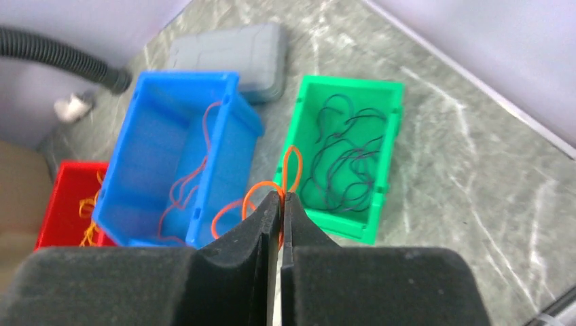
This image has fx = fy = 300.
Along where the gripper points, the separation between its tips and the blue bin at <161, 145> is 218 mm.
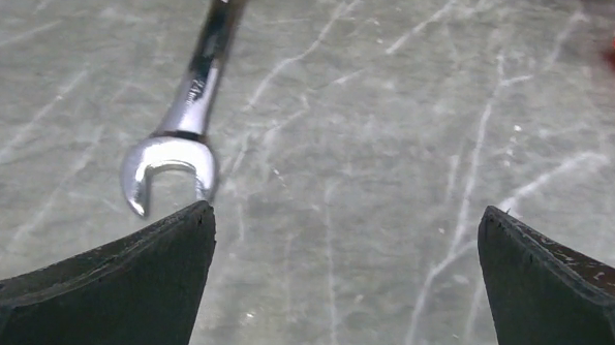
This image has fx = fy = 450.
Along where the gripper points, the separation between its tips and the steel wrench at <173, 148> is 77 mm.
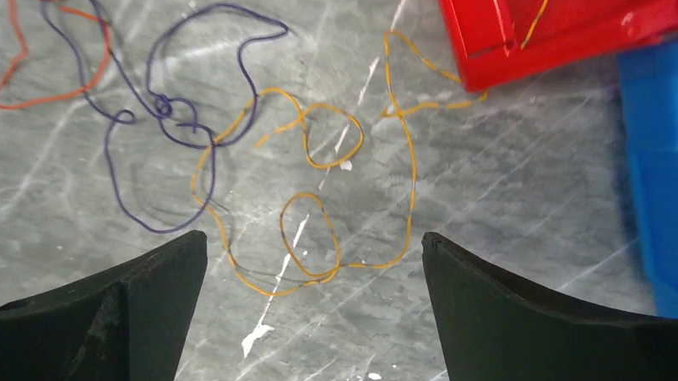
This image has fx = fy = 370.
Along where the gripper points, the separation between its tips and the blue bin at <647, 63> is 53 mm.
